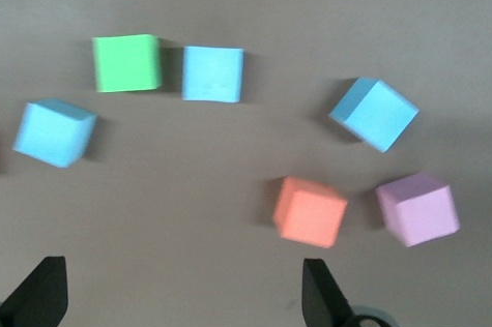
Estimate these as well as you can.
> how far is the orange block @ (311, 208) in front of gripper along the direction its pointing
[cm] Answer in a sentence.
The orange block @ (311, 208) lies ahead of the gripper tips, along the gripper axis, by 30.8 cm.
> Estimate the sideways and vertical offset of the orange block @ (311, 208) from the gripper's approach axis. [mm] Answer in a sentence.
To line the gripper up with the orange block @ (311, 208) in its own frame, it should move 131 mm to the right and 59 mm down.
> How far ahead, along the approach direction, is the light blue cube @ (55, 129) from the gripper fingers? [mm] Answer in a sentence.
In the gripper's forward direction, the gap from the tips to the light blue cube @ (55, 129) measures 297 mm.
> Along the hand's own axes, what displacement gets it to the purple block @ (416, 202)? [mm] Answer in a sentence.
The fingertips will meet the purple block @ (416, 202) after a gripper-frame move of 257 mm to the right, 52 mm down and 309 mm forward.
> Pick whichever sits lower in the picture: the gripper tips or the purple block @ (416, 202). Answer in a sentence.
In the picture, the gripper tips appear lower than the purple block @ (416, 202).
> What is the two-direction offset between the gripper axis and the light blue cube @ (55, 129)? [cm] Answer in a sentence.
The in-plane displacement from the gripper axis to the light blue cube @ (55, 129) amounts to 16.6 cm to the left and 3.6 cm up.
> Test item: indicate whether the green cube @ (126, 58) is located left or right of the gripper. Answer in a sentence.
To line up with the green cube @ (126, 58), the gripper must shift left.
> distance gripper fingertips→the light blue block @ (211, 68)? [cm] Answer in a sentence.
The gap from the gripper tips to the light blue block @ (211, 68) is around 31.0 cm.
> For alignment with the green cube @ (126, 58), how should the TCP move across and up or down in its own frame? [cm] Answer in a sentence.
To center the green cube @ (126, 58) on the tool axis, the gripper moves 8.1 cm to the left and 11.6 cm up.
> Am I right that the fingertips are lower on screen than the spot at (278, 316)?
No.
